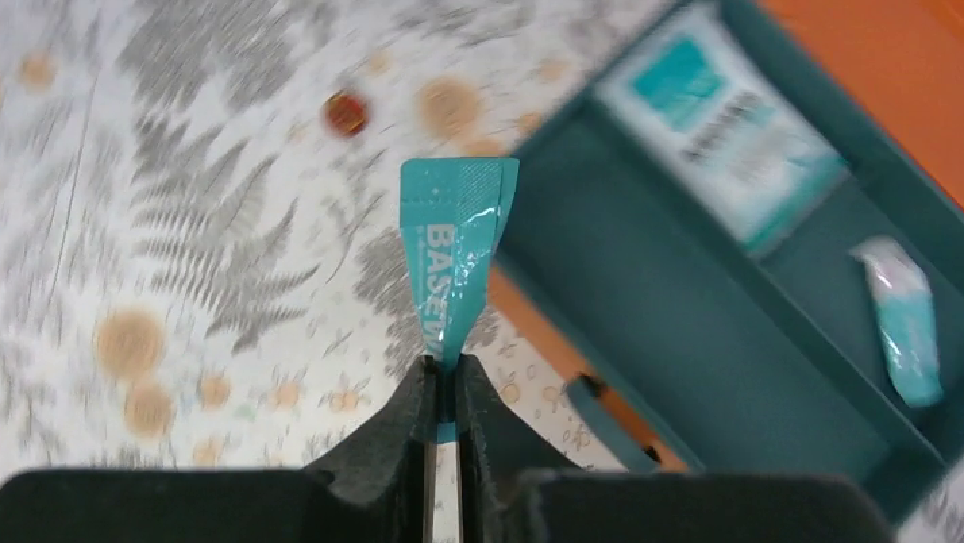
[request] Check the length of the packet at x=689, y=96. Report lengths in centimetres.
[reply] 10.2 cm
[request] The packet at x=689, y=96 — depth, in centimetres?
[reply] 25.0 cm
